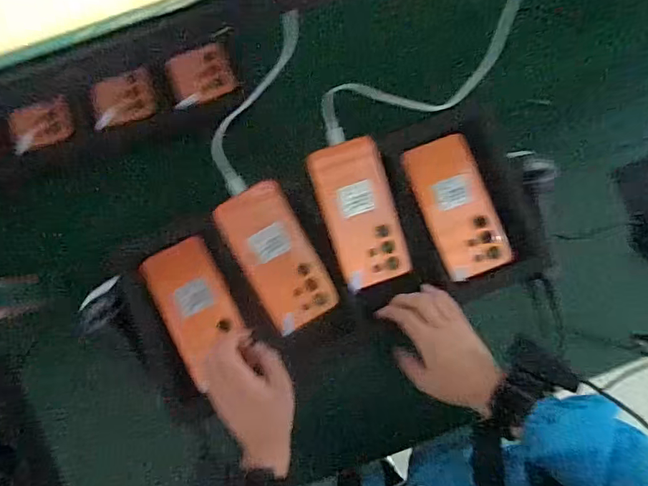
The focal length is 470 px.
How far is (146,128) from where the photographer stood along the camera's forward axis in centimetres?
67.0

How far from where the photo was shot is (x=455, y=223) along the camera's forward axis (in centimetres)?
58.4

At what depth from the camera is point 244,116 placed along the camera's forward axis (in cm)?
51.1

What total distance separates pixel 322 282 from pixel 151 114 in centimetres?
35.3

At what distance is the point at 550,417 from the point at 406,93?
1.171 ft

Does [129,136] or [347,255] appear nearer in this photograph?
[347,255]

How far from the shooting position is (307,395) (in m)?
0.673

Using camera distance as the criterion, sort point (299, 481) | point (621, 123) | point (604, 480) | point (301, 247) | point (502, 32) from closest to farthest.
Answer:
point (604, 480)
point (502, 32)
point (301, 247)
point (299, 481)
point (621, 123)

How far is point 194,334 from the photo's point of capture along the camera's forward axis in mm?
536

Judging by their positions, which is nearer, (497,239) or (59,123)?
(497,239)

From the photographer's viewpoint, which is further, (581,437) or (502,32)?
(502,32)

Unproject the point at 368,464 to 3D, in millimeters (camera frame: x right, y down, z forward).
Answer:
(60, 307, 641)

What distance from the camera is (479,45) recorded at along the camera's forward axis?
48.9 cm

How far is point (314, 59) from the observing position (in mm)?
517

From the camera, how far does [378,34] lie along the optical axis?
1.685 feet

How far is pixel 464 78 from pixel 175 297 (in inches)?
15.73

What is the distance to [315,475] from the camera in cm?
63.4

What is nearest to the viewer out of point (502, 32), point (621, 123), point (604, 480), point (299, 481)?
point (604, 480)

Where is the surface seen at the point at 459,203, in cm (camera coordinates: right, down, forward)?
(16.4, -4.8, 58.4)

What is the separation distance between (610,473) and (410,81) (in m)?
0.414

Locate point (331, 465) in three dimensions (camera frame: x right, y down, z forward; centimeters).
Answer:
(0.9, 31.0, 64.2)

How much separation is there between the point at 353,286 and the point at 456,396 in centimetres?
16.3

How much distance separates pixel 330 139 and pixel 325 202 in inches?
2.92
